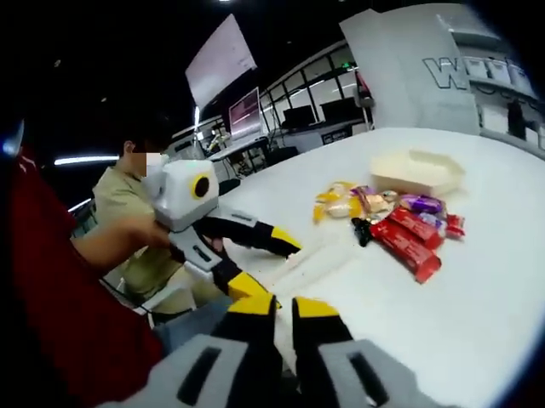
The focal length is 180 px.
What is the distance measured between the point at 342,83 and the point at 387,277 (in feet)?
12.868

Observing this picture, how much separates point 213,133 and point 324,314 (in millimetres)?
5820

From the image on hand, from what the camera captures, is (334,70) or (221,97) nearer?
(221,97)

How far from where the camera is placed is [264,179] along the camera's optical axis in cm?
58.4

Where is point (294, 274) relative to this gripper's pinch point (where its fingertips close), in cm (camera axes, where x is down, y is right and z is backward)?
(1.2, 0.2, -6.5)

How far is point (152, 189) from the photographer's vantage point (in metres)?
0.153

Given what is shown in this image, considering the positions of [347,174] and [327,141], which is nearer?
[347,174]

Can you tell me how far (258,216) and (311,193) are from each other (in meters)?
0.119

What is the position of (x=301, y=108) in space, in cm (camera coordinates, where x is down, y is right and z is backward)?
(-180.9, 33.9, -265.0)

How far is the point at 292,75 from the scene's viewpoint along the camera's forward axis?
3.522 metres

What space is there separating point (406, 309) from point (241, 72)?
86.1 centimetres

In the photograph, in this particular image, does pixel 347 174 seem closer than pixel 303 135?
Yes

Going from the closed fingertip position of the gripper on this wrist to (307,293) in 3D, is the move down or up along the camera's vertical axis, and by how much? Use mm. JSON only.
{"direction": "down", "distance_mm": 23}

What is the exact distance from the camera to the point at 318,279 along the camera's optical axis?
0.576 ft

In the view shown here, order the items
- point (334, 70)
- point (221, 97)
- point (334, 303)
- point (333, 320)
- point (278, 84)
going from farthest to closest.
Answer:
point (278, 84), point (334, 70), point (221, 97), point (334, 303), point (333, 320)

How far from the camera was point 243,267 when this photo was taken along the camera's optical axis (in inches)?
9.04

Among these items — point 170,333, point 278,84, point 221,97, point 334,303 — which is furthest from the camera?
point 278,84

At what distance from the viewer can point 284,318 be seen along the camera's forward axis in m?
0.146

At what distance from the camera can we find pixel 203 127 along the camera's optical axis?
186.90 inches

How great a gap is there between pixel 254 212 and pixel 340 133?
7.533 feet

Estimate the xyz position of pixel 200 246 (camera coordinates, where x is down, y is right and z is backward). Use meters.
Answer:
(0.032, -0.082, -0.166)

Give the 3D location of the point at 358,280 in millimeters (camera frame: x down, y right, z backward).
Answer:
(65, 76, -157)

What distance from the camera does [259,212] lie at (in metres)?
0.364

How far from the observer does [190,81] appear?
782 millimetres

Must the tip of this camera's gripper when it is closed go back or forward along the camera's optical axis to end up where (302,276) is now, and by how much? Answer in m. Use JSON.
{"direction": "forward", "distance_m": 0.058}

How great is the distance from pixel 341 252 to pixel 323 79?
4.196 metres

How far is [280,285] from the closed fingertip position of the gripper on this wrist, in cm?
6.3
